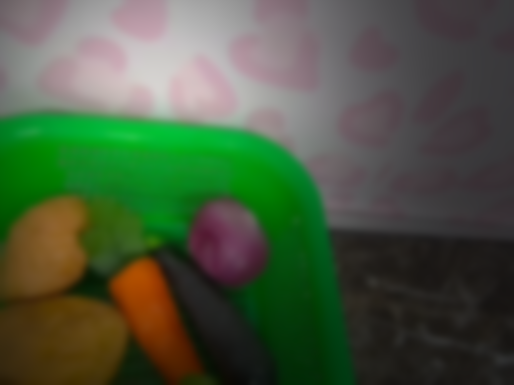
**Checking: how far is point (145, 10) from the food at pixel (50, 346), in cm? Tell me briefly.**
Looks like 21 centimeters.

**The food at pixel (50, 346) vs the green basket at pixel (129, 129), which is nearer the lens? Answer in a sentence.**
The food is nearer.

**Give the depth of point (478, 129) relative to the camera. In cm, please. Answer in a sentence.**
I'd say 32 centimeters.

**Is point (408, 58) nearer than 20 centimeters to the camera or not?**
No.

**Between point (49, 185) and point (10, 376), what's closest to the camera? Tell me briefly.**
point (10, 376)

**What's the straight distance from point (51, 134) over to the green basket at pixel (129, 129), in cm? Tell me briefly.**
About 5 centimeters apart.

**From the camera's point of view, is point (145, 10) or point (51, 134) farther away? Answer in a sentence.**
That's point (51, 134).

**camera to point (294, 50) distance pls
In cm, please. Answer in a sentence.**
It's about 25 centimeters away.

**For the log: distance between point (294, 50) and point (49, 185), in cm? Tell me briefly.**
~22 centimeters

